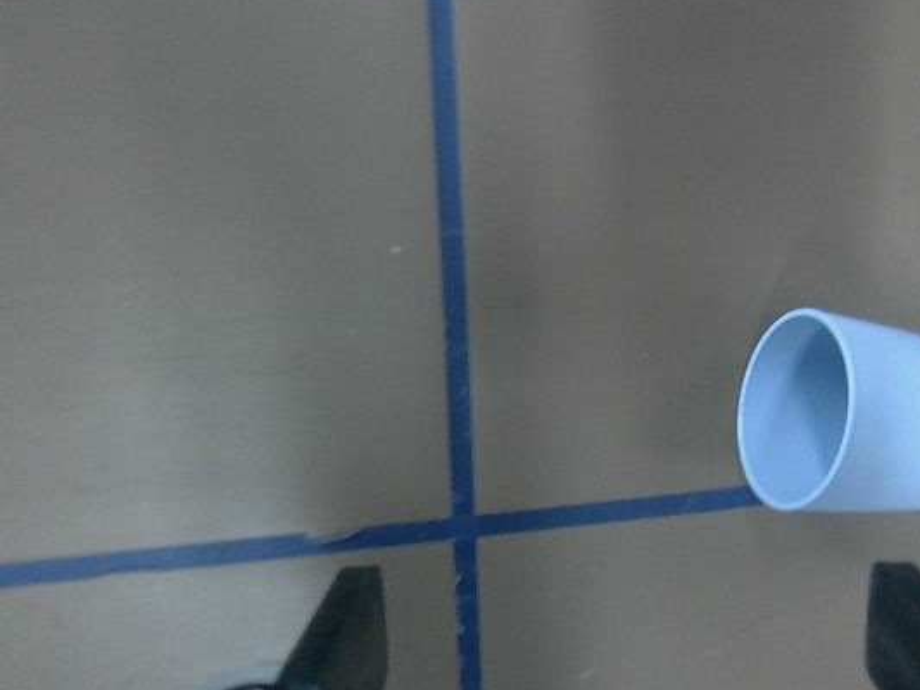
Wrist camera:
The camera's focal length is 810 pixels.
1. Vertical offset of the cup at <865, 416> w.r.t. gripper axis, gripper frame. [meters] Tell me briefly.
Target offset 0.004 m up.
2. In gripper-forward terms, how far away is the cup at <865, 416> from the tips in meters? Tell me briefly.
The cup at <865, 416>: 0.126 m.
3. Tell me the sideways distance I'd have to cover to line up with the cup at <865, 416>. [meters] Tell me briefly.
0.089 m to the right, roughly.
